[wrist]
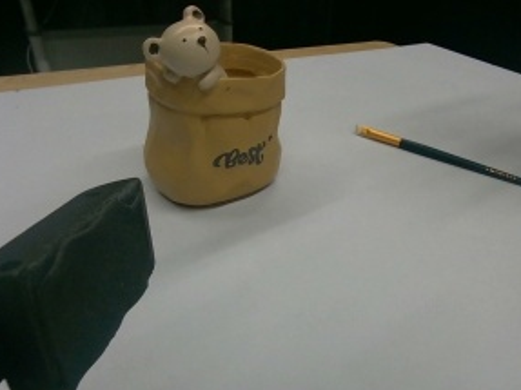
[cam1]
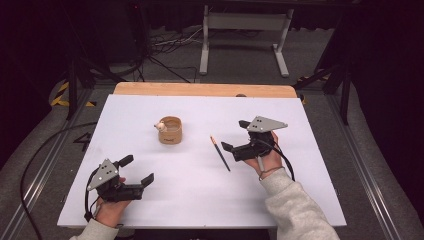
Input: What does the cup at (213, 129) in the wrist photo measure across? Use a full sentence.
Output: A gripper closing on the cup at (213, 129) in the wrist photo needs an opening of about 7.3 cm.
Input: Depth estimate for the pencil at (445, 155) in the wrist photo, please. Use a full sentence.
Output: The depth of the pencil at (445, 155) in the wrist photo is 32.6 cm.
